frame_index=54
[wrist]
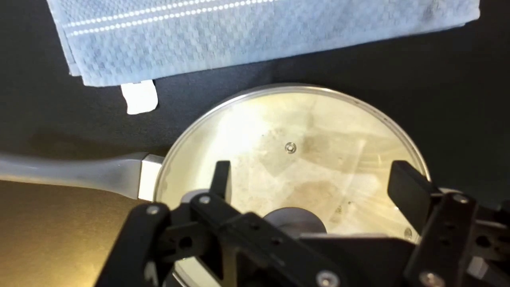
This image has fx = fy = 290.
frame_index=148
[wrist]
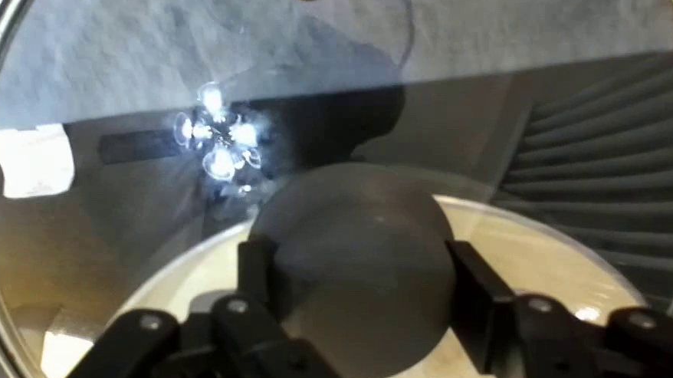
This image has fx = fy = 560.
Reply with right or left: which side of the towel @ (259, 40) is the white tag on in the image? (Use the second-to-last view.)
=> left
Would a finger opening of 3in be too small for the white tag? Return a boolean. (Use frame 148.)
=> false
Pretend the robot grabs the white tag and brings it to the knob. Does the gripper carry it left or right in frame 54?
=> right
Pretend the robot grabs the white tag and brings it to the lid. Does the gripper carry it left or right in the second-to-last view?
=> right
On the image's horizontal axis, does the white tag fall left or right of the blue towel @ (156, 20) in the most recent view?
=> left
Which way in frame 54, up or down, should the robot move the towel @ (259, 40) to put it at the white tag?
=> down
